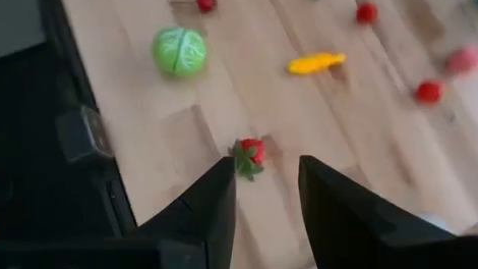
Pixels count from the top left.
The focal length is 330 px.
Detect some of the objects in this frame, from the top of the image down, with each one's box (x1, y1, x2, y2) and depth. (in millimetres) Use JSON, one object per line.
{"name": "red cherry", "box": [356, 2, 378, 24], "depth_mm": 371}
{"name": "yellow carrot", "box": [288, 53, 347, 74], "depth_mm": 354}
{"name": "red cherry", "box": [415, 80, 444, 104], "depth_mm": 350}
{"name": "red strawberry", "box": [241, 139, 264, 166], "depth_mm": 303}
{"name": "small red fruit", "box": [231, 139, 264, 181], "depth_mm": 300}

